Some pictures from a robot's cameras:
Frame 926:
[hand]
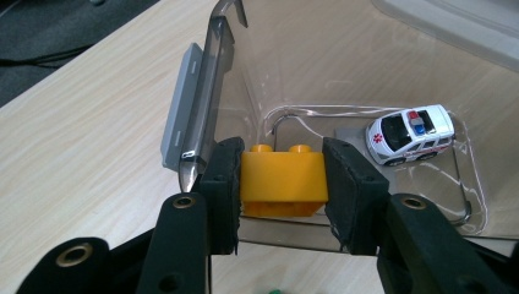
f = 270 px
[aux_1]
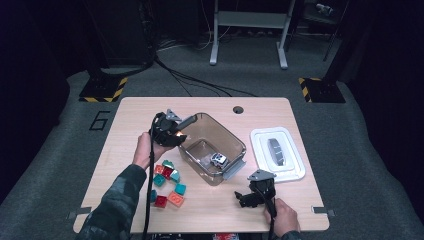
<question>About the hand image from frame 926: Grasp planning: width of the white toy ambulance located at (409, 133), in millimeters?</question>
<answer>Looks like 46 millimeters.</answer>
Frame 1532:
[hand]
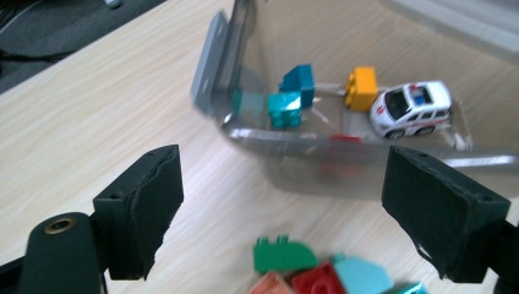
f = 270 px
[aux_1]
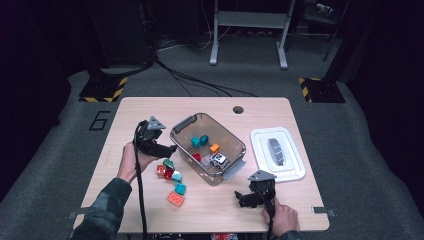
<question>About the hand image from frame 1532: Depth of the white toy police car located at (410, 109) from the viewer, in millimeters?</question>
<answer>Its depth is about 232 millimeters.</answer>
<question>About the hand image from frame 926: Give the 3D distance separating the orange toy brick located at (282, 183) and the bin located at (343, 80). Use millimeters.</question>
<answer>Roughly 228 millimeters in a straight line.</answer>
